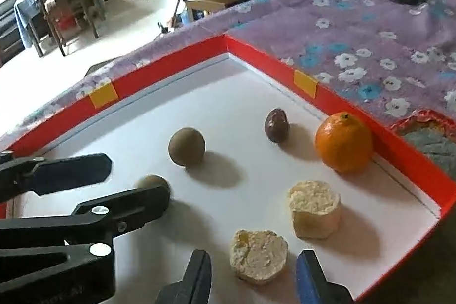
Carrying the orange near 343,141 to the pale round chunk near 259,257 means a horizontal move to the left in the frame.
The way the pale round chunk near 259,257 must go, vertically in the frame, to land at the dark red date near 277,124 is up.
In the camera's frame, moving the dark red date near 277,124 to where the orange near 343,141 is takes 3.4 cm to the right, 1.5 cm down and 3.2 cm back.
